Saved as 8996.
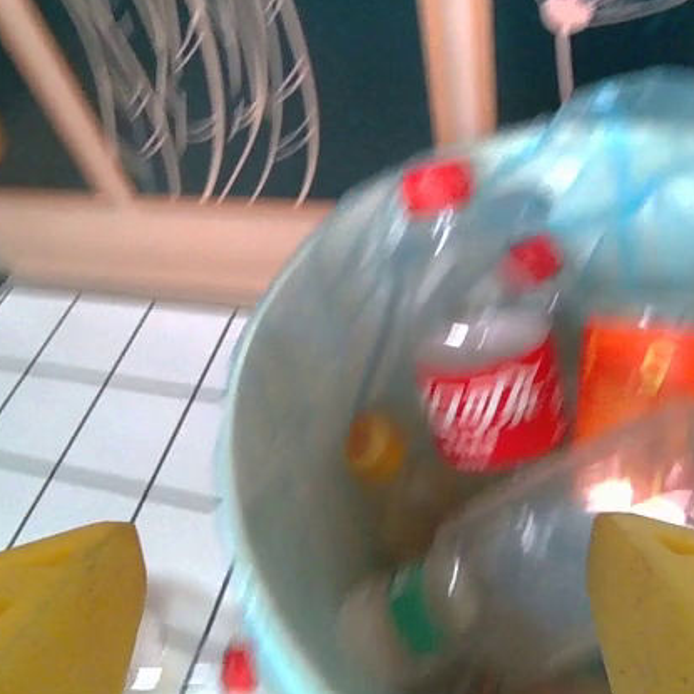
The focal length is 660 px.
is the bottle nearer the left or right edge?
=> right
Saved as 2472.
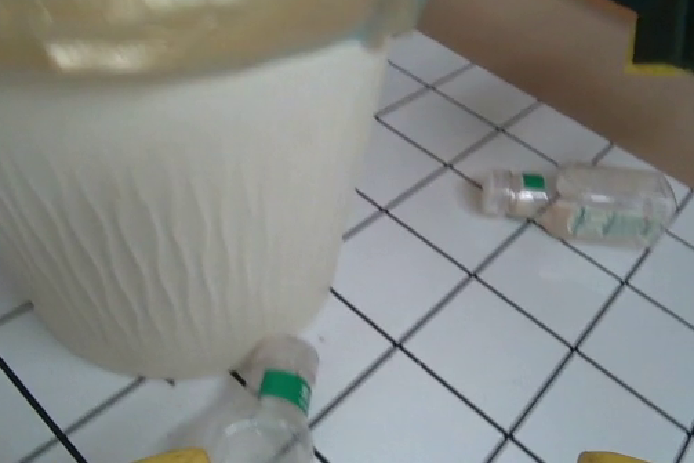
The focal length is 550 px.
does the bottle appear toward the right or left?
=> right
